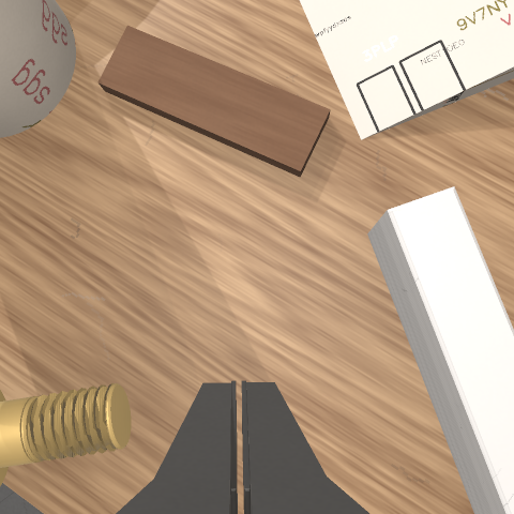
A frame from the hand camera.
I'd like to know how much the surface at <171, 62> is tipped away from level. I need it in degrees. 0
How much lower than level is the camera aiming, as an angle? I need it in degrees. 82
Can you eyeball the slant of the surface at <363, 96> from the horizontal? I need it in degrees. 14
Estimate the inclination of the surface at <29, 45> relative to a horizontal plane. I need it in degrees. 89
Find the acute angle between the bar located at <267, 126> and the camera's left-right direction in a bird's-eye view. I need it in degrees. 26
